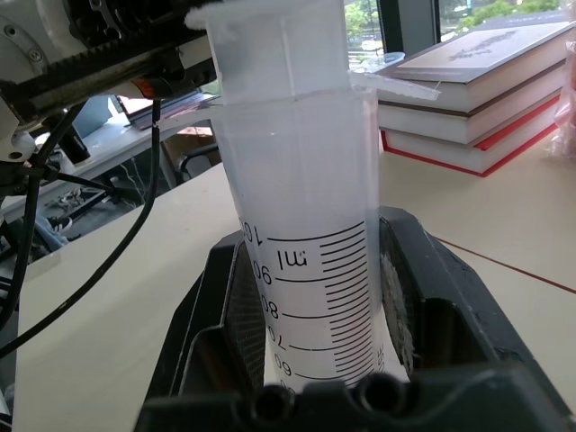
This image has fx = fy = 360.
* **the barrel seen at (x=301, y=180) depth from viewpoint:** 2.7 in.
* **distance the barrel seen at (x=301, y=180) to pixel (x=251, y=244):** 0.8 in.
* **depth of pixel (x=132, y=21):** 3.9 in.
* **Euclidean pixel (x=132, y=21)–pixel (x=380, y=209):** 3.4 in.
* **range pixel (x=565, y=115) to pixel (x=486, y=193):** 3.8 in.
